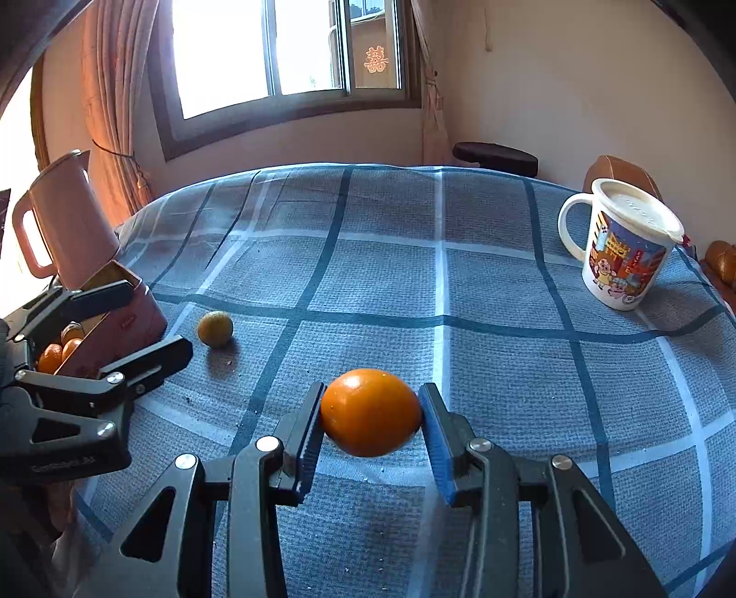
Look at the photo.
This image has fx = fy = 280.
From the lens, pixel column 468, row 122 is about 1.818 m away.
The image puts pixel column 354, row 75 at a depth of 1.257 m.
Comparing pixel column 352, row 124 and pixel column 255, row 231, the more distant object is pixel column 352, row 124.
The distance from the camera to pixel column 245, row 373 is 0.167 m.
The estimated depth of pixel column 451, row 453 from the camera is 0.071 m.
